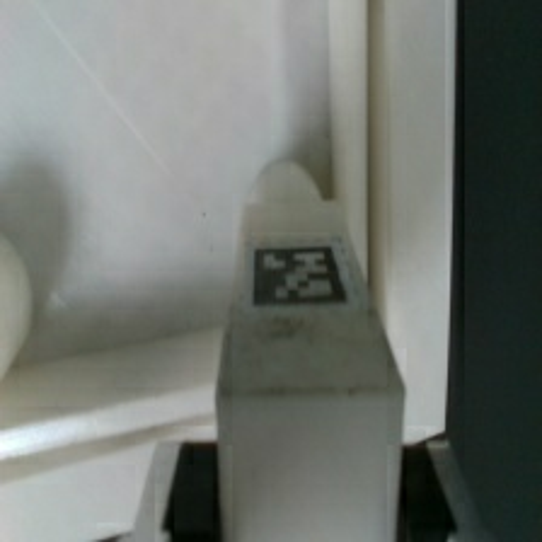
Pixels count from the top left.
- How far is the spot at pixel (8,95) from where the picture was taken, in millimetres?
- I'd estimate 132 millimetres.
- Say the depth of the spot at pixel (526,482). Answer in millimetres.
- Maybe 188 millimetres.
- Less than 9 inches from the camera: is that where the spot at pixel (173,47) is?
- Yes.
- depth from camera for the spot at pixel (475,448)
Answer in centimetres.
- Roughly 18.0 centimetres.
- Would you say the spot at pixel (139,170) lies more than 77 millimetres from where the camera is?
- Yes.
